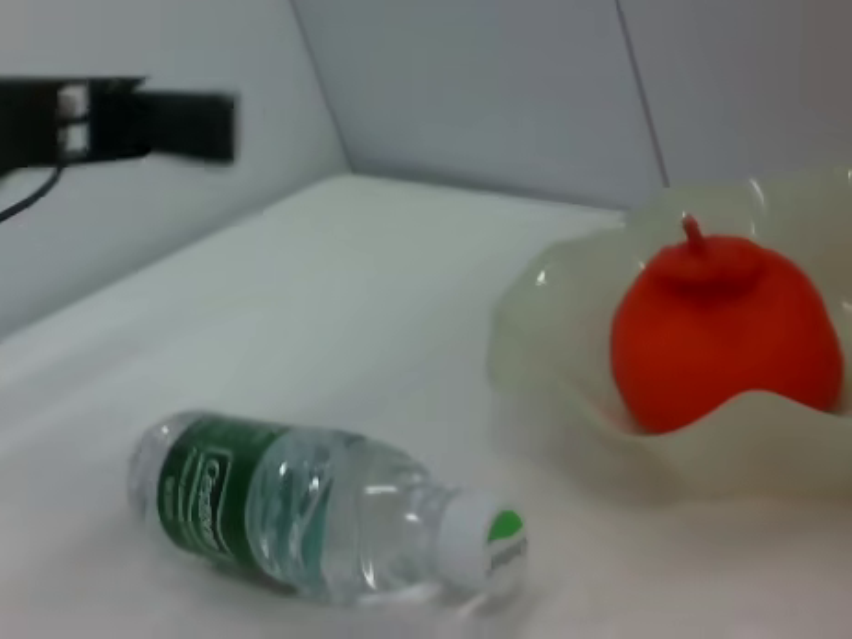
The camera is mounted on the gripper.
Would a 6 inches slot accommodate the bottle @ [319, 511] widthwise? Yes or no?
yes
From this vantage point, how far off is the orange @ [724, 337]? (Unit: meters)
Somewhere near 0.424 meters.
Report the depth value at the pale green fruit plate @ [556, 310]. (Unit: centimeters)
About 50.5 centimeters.
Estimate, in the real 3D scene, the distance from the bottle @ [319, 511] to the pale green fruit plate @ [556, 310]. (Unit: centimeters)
roughly 16.3 centimeters
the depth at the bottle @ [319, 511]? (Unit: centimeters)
40.4 centimeters from the camera.
